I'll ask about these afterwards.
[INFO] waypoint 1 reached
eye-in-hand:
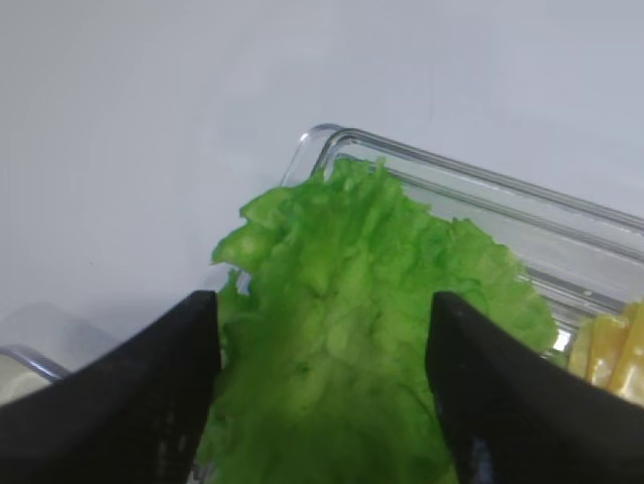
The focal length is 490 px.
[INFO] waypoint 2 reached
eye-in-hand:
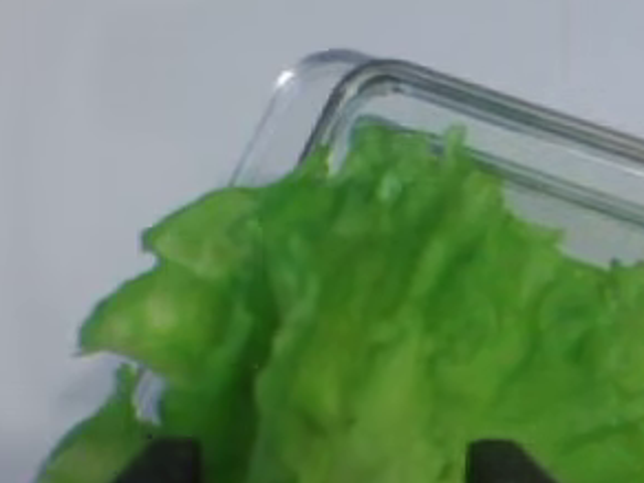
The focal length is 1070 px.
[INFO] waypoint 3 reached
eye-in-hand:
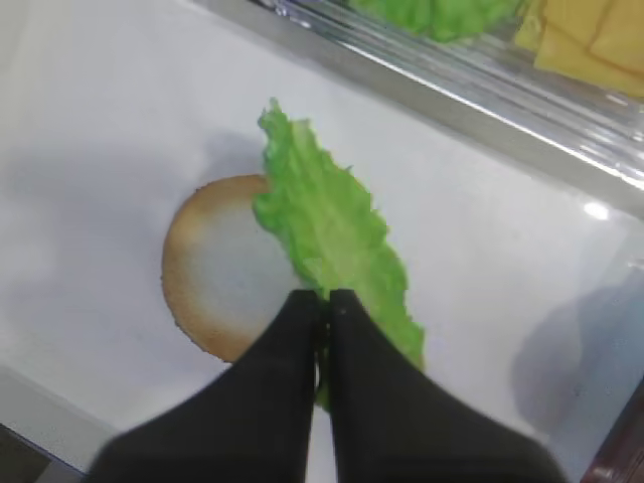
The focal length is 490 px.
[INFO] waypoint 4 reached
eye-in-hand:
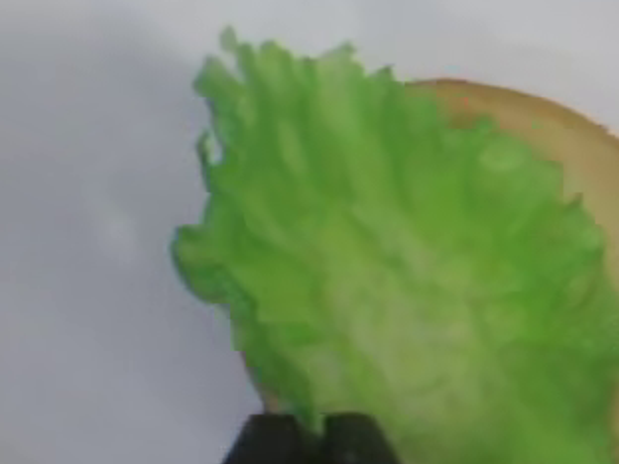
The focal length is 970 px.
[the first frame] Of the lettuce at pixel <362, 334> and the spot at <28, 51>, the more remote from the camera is the spot at <28, 51>.
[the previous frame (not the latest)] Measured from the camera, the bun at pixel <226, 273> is 247 millimeters away.
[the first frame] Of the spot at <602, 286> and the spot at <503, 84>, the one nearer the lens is the spot at <602, 286>.
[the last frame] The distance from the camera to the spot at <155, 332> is 242 millimeters.
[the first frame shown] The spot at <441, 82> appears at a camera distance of 241 millimeters.
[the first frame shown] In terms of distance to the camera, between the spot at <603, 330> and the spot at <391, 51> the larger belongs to the spot at <391, 51>.
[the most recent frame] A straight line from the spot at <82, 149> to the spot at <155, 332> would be 49 millimeters long.
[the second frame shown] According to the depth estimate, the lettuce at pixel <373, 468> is 162 millimeters from the camera.
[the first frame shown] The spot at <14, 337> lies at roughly 256 millimeters from the camera.
